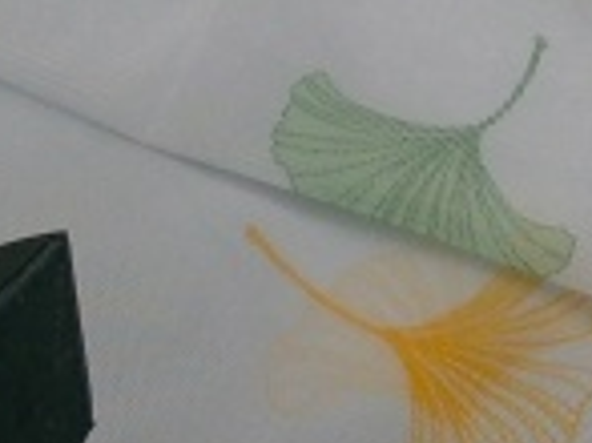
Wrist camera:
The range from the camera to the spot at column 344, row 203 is 6 inches.
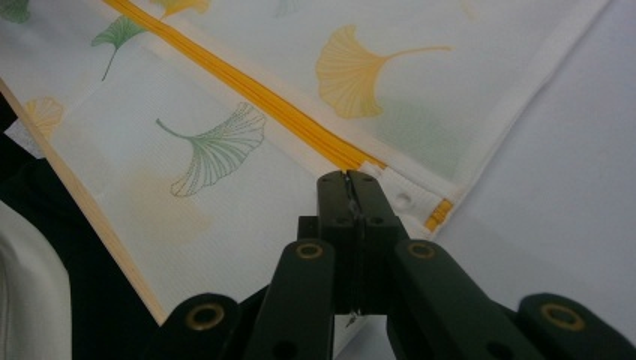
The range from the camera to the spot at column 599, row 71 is 5 inches.
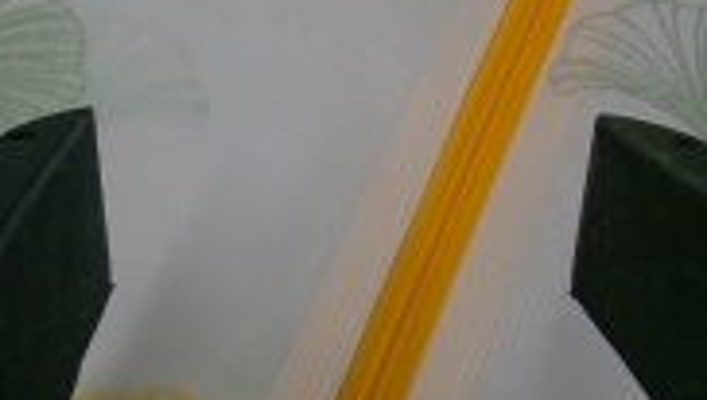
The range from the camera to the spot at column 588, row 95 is 6 inches.
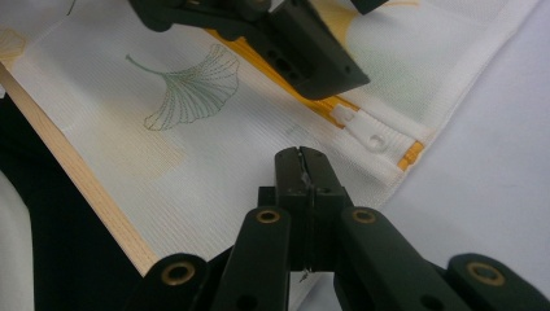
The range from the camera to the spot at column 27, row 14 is 7 inches.
